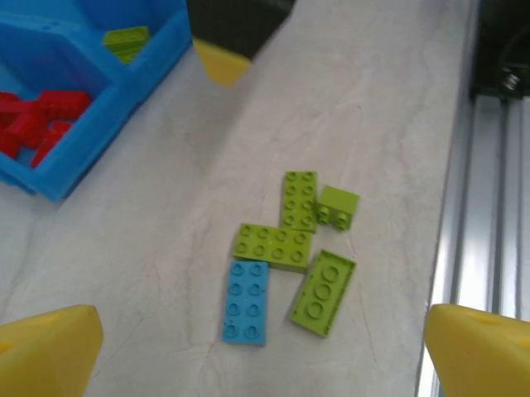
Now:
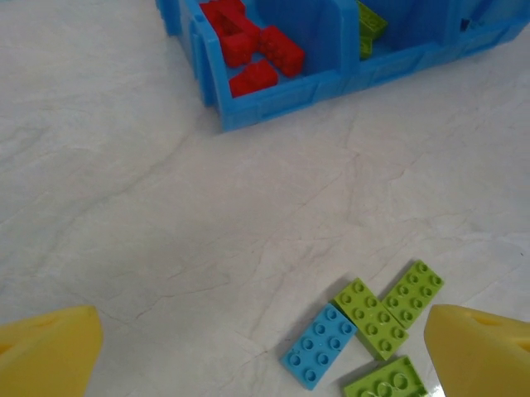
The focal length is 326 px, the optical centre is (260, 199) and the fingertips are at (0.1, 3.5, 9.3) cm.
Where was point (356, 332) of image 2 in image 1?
[267, 265]
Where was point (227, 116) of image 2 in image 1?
[42, 188]
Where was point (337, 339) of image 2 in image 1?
[254, 283]
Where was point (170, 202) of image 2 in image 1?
[49, 295]
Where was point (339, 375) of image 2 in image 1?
[285, 311]
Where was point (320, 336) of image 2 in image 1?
[240, 293]
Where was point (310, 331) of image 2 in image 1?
[228, 296]
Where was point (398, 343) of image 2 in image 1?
[308, 245]
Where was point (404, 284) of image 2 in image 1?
[287, 199]
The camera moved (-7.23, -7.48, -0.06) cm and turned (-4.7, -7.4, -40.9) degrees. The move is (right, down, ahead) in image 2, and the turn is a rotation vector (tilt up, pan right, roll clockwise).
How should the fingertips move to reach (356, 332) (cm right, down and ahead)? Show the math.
In image 1: (267, 265)
Lens distortion: small
Without the rotation = (267, 265) rotated by (4.7, 7.4, 40.9) degrees = (270, 243)
Parallax in y = 243 - 332 = -89 px
Pixels from centre = 243 - 199 = 44 px
Depth = (focal length · move down - pixels from centre · move ahead) / parallax = (326 · (-7.48) - 44 · (-0.06)) / (-89) = (-2438.48 - (-2.64)) / (-89) = -2435.84 / (-89) = 27.4 cm
Right of the camera = (x - centre x) · depth / focal length = (356 - 260) · 27.4 / 326 = 8.1 cm
Down from the camera = (y - centre y) · depth / focal length = (332 - 199) · 27.4 / 326 = 11.2 cm
From the fingertips = (right, down, depth) - fingertips = (8.1, 11.2, 27.4) - (0.1, 3.5, 9.3) = (8.0, 7.7, 18.1) cm
Between the fingers? no
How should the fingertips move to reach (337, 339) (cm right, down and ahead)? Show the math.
In image 1: (254, 283)
Lens distortion: small
Without the rotation = (254, 283) rotated by (4.7, 7.4, 40.9) degrees = (249, 247)
Parallax in y = 247 - 339 = -92 px
Pixels from centre = 247 - 199 = 48 px
Depth = (focal length · move down - pixels from centre · move ahead) / parallax = (326 · (-7.48) - 48 · (-0.06)) / (-92) = (-2438.48 - (-2.88)) / (-92) = -2435.6 / (-92) = 26.5 cm
Right of the camera = (x - centre x) · depth / focal length = (337 - 260) · 26.5 / 326 = 6.3 cm
Down from the camera = (y - centre y) · depth / focal length = (339 - 199) · 26.5 / 326 = 11.4 cm
From the fingertips = (right, down, depth) - fingertips = (6.3, 11.4, 26.5) - (0.1, 3.5, 9.3) = (6.2, 7.9, 17.2) cm
Between the fingers? no
